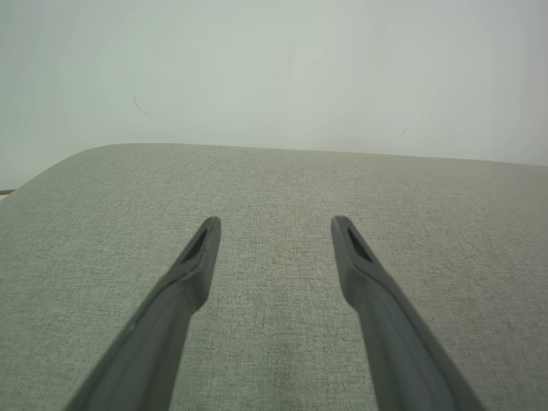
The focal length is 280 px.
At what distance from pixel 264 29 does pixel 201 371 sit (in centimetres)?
51.6

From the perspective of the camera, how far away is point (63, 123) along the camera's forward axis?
568 mm

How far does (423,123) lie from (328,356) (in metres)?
0.556

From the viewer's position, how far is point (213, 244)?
0.313 feet

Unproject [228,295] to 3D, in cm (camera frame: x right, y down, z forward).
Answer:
(-3.2, 6.3, 19.5)

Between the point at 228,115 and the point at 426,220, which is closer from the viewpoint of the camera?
the point at 426,220

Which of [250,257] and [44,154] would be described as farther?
[44,154]

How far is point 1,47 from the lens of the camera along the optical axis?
487 millimetres

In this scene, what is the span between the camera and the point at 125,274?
0.679 feet

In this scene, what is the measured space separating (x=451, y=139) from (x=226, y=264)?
1.941 feet

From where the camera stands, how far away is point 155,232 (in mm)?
244

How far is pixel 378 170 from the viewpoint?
0.359 m

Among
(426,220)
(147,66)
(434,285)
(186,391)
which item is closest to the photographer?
(186,391)

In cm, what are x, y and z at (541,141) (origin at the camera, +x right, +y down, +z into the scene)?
(58.5, -14.0, 58.9)

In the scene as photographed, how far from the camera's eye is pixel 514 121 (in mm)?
568

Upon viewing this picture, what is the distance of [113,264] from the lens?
0.704ft

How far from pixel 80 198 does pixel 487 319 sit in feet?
1.233

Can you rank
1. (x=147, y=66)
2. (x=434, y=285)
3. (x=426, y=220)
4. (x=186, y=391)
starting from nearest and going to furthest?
1. (x=186, y=391)
2. (x=434, y=285)
3. (x=426, y=220)
4. (x=147, y=66)

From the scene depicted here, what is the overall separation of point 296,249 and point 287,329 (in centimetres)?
6.8

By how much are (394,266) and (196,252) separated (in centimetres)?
18.0

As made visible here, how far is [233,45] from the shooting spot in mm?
491

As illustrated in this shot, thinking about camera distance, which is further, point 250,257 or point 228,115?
point 228,115

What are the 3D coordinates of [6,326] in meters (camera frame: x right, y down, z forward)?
(-0.175, 0.080, 0.173)
